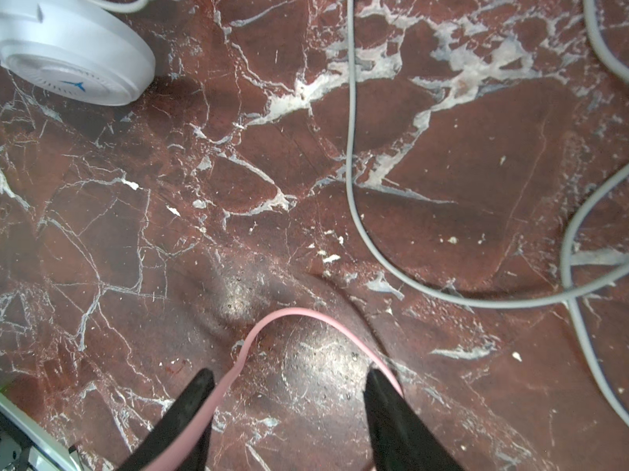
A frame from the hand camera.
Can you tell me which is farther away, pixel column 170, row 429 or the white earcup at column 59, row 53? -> the white earcup at column 59, row 53
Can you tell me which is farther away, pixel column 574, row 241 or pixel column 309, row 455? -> pixel column 309, row 455
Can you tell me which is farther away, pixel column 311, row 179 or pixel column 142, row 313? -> pixel column 142, row 313
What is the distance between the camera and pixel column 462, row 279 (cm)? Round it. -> 18 cm
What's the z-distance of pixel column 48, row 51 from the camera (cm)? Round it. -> 14 cm
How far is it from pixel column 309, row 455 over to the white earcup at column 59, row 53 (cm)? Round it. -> 31 cm
